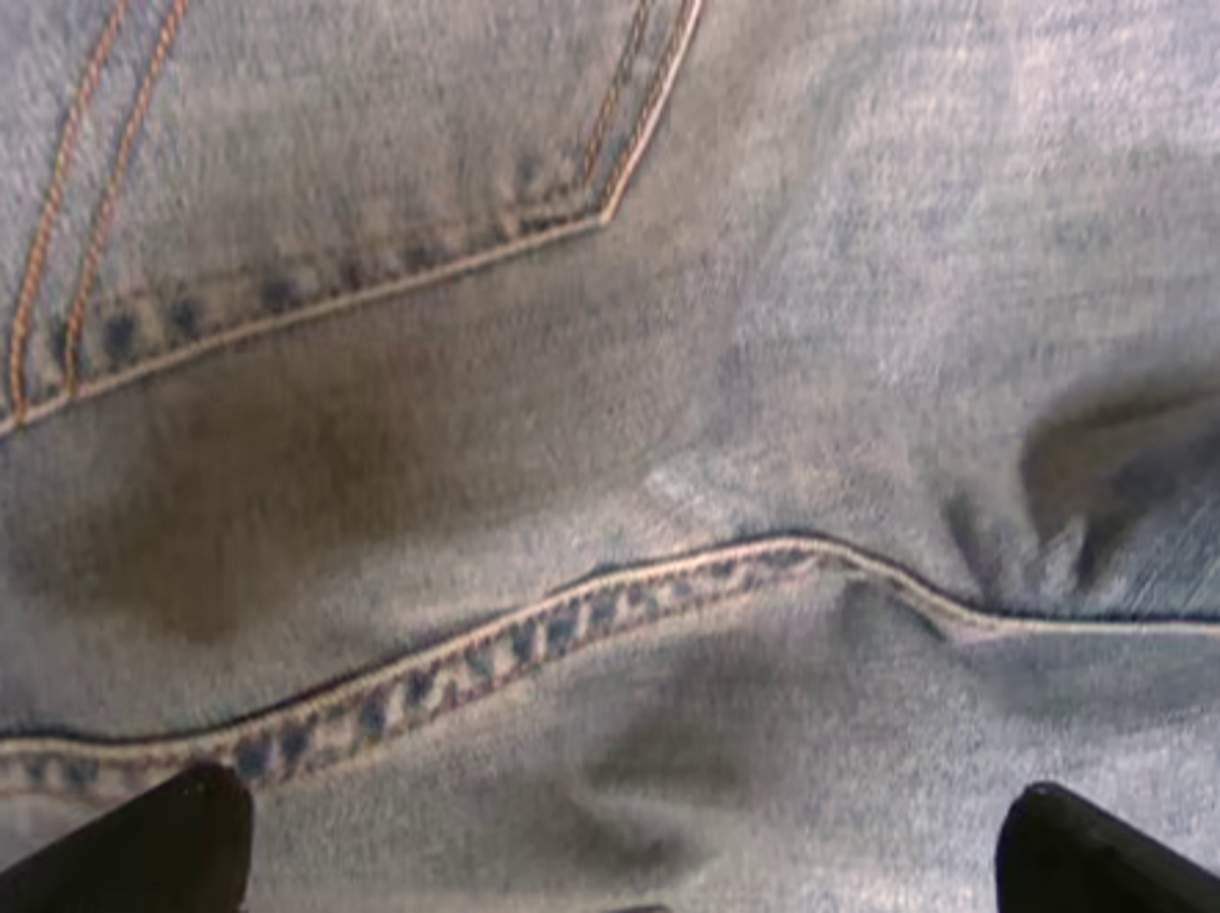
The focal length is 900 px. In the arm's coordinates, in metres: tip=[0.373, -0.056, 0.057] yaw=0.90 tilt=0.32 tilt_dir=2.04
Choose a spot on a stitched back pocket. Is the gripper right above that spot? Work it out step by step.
Stitched back pocket: pixel (86, 183)
Where the gripper would land: (580, 631)
Error right in the image ≈ -0.076 m
Error up in the image ≈ 0.073 m
Image right, in the arm's axes = (cos(yaw), sin(yaw)) = (cos(0.90), sin(0.90)) = (0.622, 0.783)
Image up, in the arm's axes = (-sin(yaw), cos(yaw)) = (-0.783, 0.622)
Move = error right × image right + error up × image up = -0.076 × (0.622, 0.783) + 0.073 × (-0.783, 0.622) = (-0.104, -0.014) m
New position = tip + move = (0.373, -0.056) + (-0.104, -0.014) = (0.269, -0.070) m
Distance to move = √((-0.104)² + (-0.014)²) = 0.105 m
Lined up (within 0.02 m)? 0.105 ≥ 0.02, so no
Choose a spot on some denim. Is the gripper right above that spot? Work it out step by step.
Denim: pixel (663, 437)
Where the gripper would land: (580, 631)
Error right in the image ≈ 0.014 m
Error up in the image ≈ 0.034 m
Image right, in the arm's axes = (cos(yaw), sin(yaw)) = (cos(0.90), sin(0.90)) = (0.622, 0.783)
Image up, in the arm's axes = (-sin(yaw), cos(yaw)) = (-0.783, 0.622)
Move = error right × image right + error up × image up = 0.014 × (0.622, 0.783) + 0.034 × (-0.783, 0.622) = (-0.018, 0.032) m
New position = tip + move = (0.373, -0.056) + (-0.018, 0.032) = (0.355, -0.024) m
Distance to move = √((-0.018)² + 0.032²) = 0.037 m
Lined up (within 0.02 m)? 0.037 ≥ 0.02, so no
